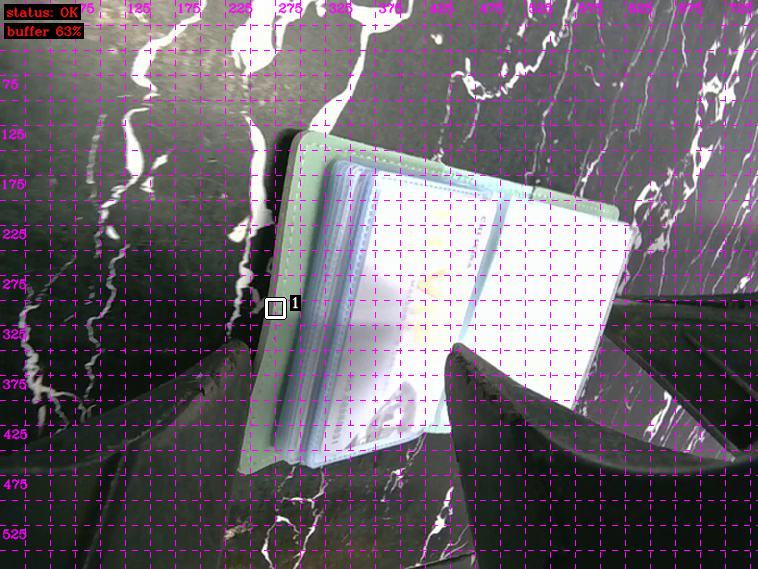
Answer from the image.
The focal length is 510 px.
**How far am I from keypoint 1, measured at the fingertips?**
2.3 centimeters

